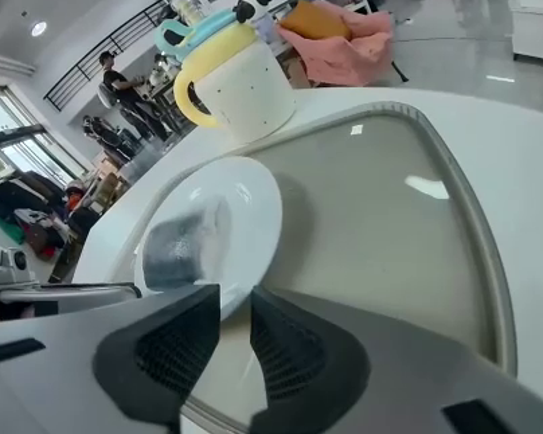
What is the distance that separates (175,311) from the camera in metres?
0.076

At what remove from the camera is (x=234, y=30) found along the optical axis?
0.169 metres

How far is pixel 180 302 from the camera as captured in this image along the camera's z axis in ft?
0.276

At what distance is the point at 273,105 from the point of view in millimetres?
234

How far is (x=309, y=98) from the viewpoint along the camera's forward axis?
0.274m

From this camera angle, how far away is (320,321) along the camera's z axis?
7.4 centimetres

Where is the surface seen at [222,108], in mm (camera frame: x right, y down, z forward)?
(-60, -136, 228)

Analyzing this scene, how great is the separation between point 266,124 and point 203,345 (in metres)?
0.242

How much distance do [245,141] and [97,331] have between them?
26.5 centimetres

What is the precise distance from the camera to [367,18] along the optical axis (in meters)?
1.096

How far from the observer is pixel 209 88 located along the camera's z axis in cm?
20.8

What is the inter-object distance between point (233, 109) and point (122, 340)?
24.7 centimetres

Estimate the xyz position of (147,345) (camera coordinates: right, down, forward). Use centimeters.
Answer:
(-4.0, 4.5, 5.6)

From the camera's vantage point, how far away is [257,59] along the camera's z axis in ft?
0.645

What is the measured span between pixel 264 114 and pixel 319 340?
243 mm

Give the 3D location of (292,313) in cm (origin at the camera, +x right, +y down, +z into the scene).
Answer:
(0.9, 3.9, 8.2)
